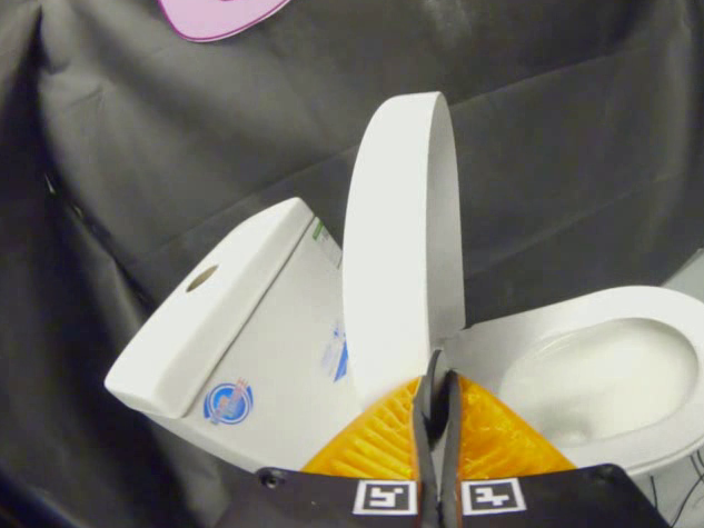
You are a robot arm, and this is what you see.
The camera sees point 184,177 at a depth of 61.8 cm.
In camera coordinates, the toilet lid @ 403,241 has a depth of 13.3 cm.
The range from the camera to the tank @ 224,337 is 29.1 cm.
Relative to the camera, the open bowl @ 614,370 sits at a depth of 39.4 cm.
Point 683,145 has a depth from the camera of 59.1 cm.
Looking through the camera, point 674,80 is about 52.0 cm away.
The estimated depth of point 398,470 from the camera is 8.3 cm.
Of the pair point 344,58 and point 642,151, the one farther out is point 642,151.
